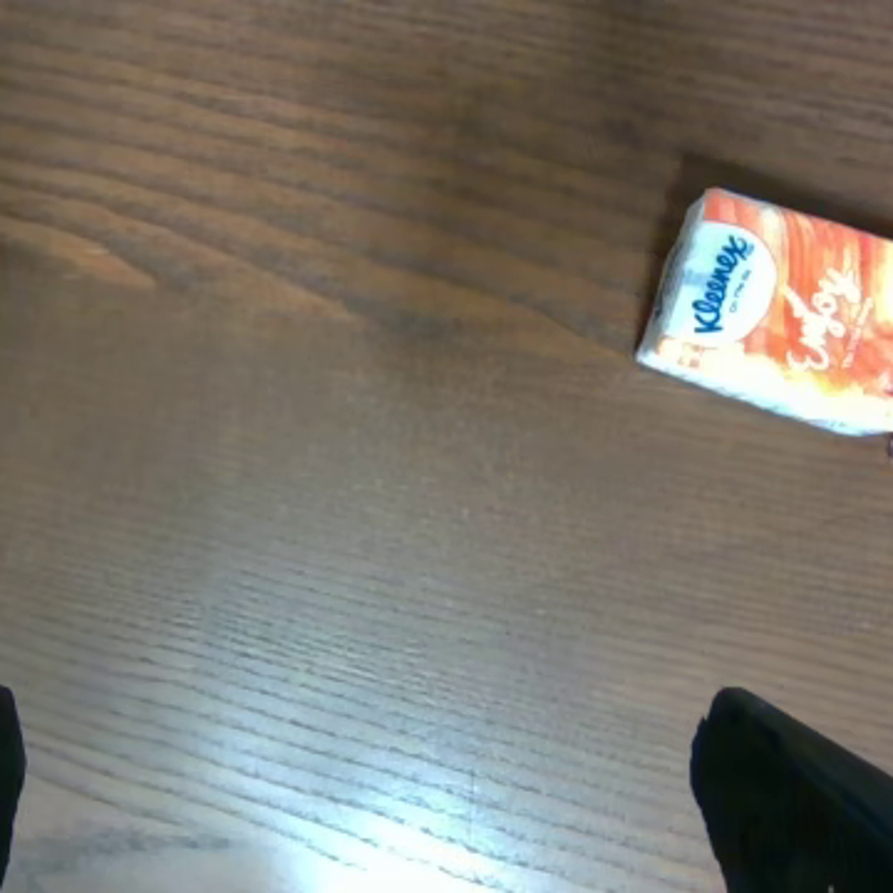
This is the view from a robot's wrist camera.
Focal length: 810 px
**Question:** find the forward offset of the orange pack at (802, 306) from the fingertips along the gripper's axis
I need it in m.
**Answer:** 0.153

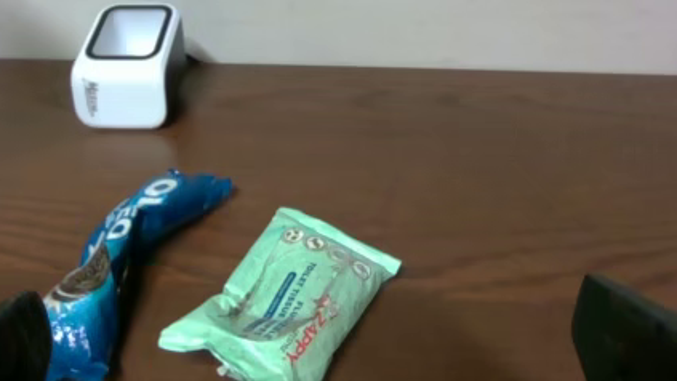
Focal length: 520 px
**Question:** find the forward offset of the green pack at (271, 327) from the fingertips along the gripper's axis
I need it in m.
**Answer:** 0.124

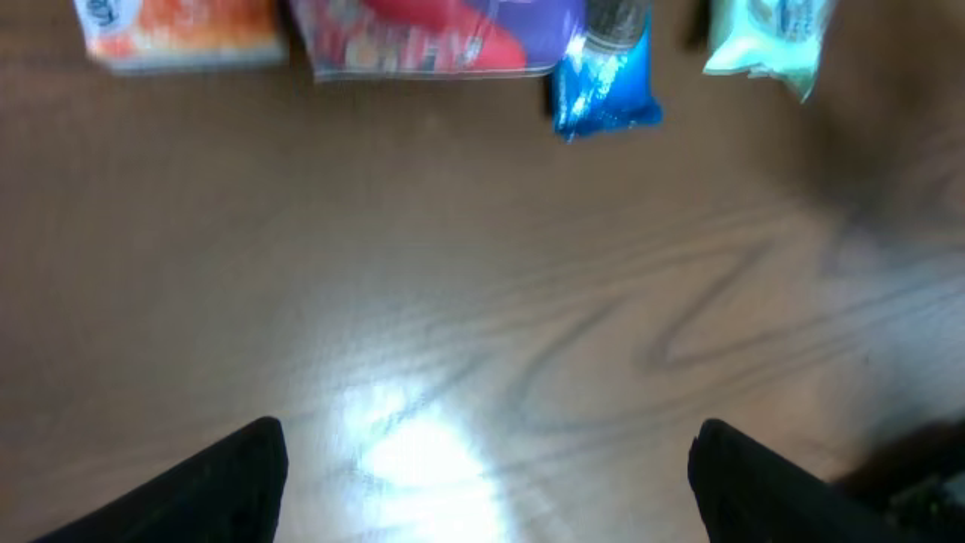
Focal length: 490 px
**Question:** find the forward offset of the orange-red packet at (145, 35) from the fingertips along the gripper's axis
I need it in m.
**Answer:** 0.141

